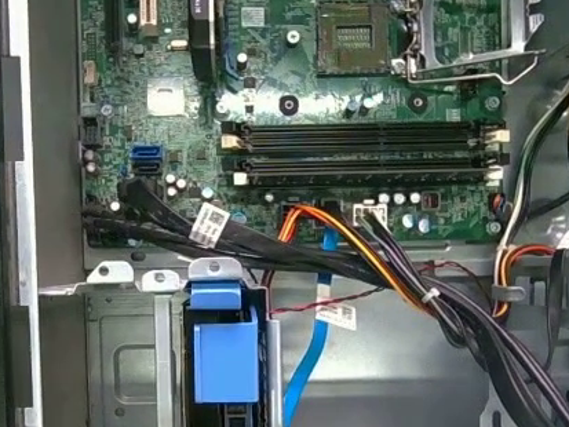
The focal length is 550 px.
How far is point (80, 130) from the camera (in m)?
0.309
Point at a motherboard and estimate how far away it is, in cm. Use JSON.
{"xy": [244, 87], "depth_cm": 31.7}
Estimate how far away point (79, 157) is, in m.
0.306
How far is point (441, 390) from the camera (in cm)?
34.0
